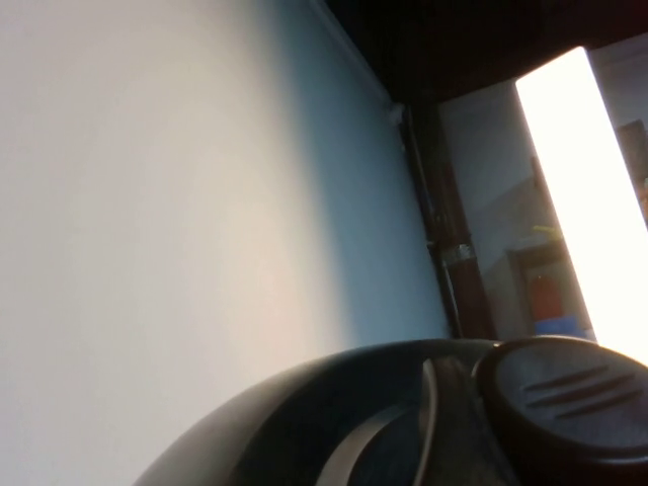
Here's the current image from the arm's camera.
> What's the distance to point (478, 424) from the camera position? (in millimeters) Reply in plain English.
In this image, the depth of point (478, 424) is roughly 87mm.
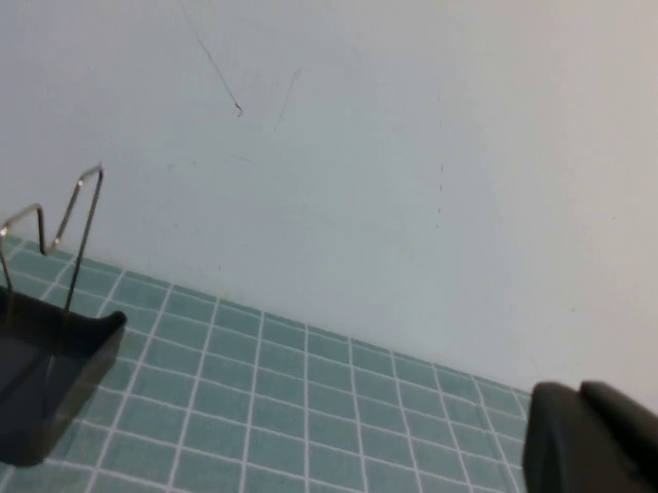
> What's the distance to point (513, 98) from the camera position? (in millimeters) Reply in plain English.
In this image, the depth of point (513, 98) is roughly 559mm.
